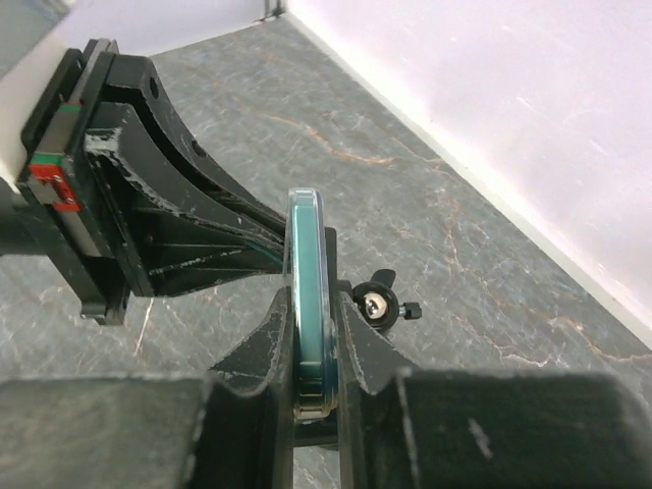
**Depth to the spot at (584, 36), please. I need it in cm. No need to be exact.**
35cm

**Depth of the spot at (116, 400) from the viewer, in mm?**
33mm

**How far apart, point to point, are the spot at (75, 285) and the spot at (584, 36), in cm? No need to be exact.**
43cm

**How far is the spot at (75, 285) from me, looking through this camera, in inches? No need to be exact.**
6in

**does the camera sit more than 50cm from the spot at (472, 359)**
No

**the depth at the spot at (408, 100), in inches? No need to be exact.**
22in

